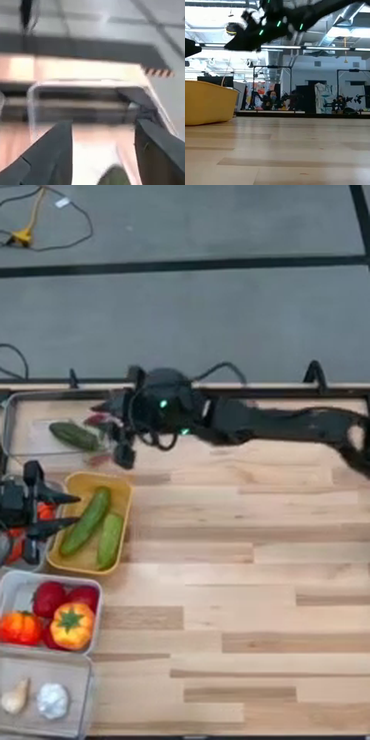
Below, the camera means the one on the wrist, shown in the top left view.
Depth order question: does the point at (136, 74) come after the point at (181, 69) going away from the camera?
No.
What distance is the point at (80, 37) from the camera at? (Unit: metres)
Looks like 2.53m.
I want to know how far the point at (129, 50) is from the camera. (Unit: metres)
It's 2.53m away.
which one closer to camera, the point at (3, 18) or the point at (158, 10)?
The point at (3, 18) is nearer the lens.
Give me the range from the camera to the point at (177, 64). (Unit: metres)
Around 2.52m.
